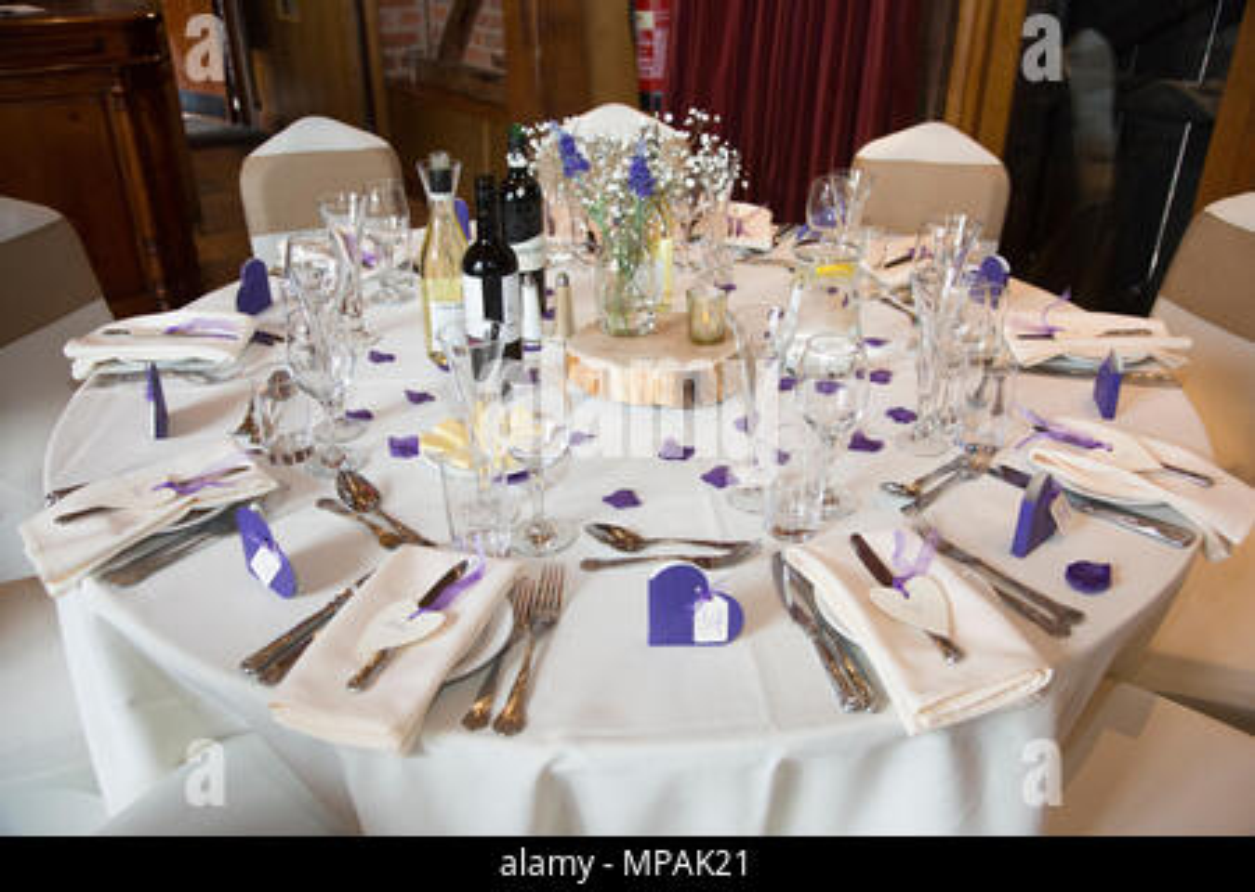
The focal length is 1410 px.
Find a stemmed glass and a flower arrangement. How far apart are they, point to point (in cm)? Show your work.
Stemmed glass: at (319, 299), depth ~ 148.7 cm
Flower arrangement: at (634, 199), depth ~ 159.4 cm
Gap in the image plane ~ 35.6 cm
Depth gap = 159.4 - 148.7 = 10.7 cm
Total distance = sqrt(gap in the image plane**2 + depth gap**2) = sqrt(35.6**2 + 10.7**2) = 37.2 cm
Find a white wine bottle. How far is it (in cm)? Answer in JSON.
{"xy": [442, 252], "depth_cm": 168.3}
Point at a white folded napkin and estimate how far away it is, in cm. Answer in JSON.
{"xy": [913, 648], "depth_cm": 118.1}
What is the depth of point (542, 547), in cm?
133.2
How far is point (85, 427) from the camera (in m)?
1.53
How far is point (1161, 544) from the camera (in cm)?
134.4
